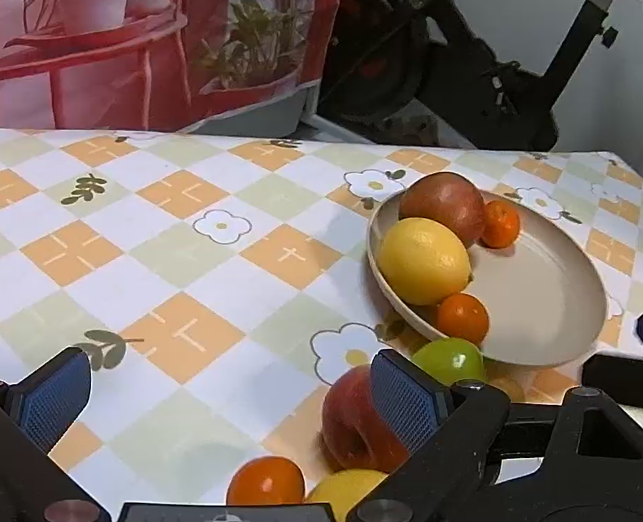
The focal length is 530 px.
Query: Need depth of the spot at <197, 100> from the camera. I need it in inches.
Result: Around 41.9 inches.
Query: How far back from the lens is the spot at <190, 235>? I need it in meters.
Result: I'd estimate 0.383 meters.
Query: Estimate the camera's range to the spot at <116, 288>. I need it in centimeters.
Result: Estimated at 32.8 centimeters.
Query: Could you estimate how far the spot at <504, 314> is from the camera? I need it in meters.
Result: Roughly 0.372 meters from the viewpoint.
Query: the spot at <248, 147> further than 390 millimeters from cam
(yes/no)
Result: Yes
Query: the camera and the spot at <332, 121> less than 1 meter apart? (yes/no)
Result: No
